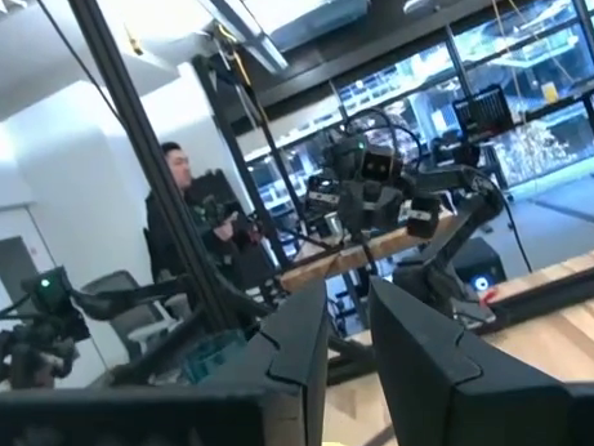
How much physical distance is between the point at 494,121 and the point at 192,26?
3.00m

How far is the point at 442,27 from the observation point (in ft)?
13.66

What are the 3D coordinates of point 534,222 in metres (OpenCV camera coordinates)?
(2.094, -0.006, 3.592)

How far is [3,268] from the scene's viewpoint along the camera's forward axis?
3.88 m

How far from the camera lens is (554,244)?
2946mm

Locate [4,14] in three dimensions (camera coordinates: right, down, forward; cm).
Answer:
(-174.6, -124.4, 259.0)

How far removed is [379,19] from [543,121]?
1.95 meters

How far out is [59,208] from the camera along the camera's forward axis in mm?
4342

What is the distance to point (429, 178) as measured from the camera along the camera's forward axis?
761mm

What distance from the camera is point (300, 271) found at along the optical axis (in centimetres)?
182.0

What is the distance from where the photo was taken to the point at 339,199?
1.880 feet

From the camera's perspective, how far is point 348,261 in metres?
1.75

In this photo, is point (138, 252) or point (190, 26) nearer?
point (190, 26)

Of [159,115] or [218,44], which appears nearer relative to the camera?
[218,44]

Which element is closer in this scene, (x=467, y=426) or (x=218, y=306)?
(x=467, y=426)

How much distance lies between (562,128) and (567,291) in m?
4.21

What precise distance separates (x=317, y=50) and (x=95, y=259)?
3105 millimetres
